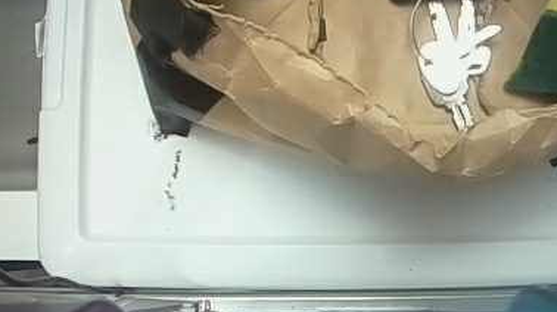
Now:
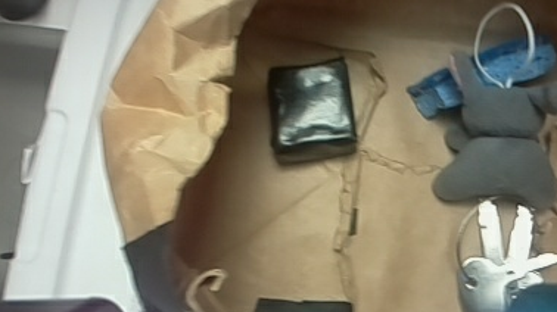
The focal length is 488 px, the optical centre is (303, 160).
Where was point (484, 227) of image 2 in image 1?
[433, 16]
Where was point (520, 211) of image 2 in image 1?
[464, 2]
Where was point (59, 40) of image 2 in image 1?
out of view
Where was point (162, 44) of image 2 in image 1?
out of view
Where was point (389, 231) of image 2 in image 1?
[355, 34]
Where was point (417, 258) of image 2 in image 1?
[381, 52]
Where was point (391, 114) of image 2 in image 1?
out of view
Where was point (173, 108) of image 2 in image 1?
out of view
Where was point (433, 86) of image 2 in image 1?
out of view
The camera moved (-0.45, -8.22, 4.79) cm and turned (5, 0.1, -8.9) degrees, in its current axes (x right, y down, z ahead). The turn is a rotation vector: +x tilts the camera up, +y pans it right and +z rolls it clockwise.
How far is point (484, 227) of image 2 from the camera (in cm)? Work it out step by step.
Match in image 1: (433, 16)
Lens distortion: small
Corrected for the turn = (433, 16) rotated by (-5, -0.1, 8.9) degrees = (447, 82)
Disparity in y = 82 − 227 = -145 px
Pixels from centre = 82 − 160 = -78 px
Depth = (focal length × move down − pixels from centre × move ahead) ÷ disparity = (488 × (-8.22) − (-78) × 4.79) ÷ (-145) = (-4011.36 − (-373.62)) ÷ (-145) = -3637.74 ÷ (-145) = 25.1 cm
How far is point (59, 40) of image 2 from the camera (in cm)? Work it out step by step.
Match in image 1: out of view, so can't triangulate
Depth ≈ 29.2 cm
